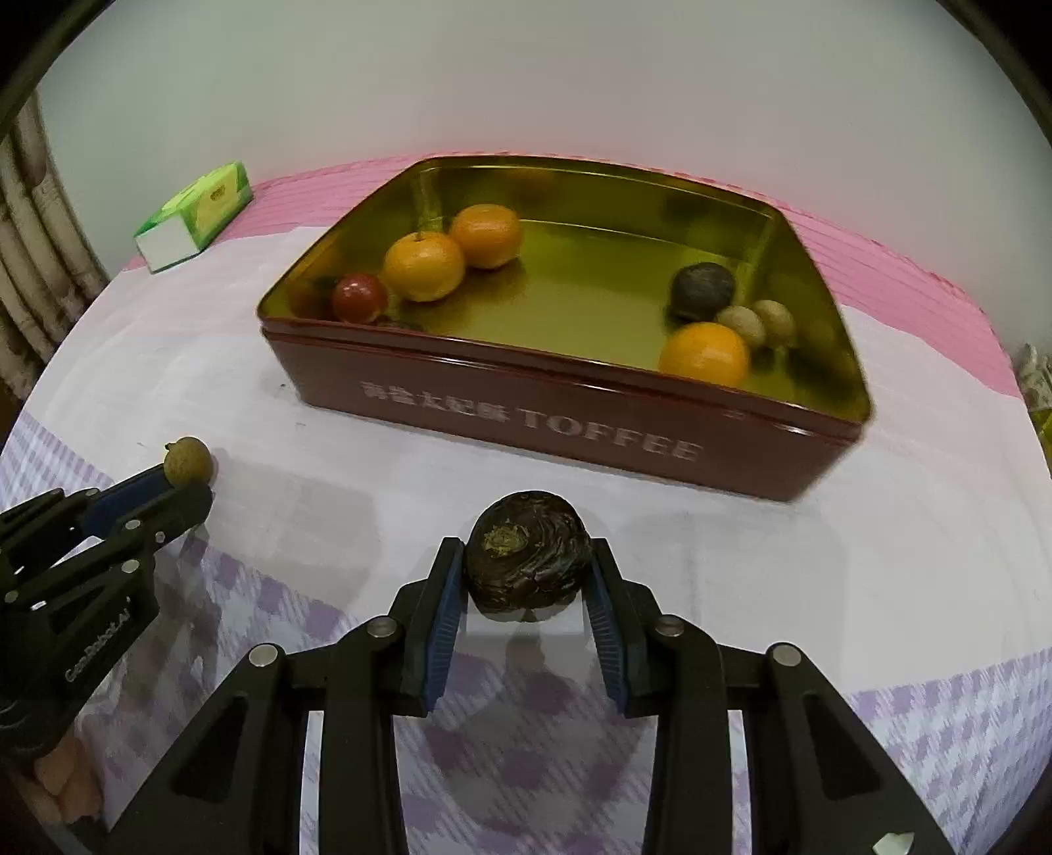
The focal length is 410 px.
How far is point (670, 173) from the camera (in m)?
0.30
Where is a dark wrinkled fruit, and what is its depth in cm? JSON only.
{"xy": [527, 556], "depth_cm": 10.4}
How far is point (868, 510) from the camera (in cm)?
13.1
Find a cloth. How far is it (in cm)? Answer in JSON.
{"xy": [312, 553], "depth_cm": 13.2}
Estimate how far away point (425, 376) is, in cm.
12.9
